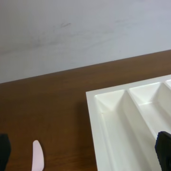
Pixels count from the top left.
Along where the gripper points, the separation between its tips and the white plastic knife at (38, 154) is 14 cm.
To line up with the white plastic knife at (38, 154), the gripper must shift left.
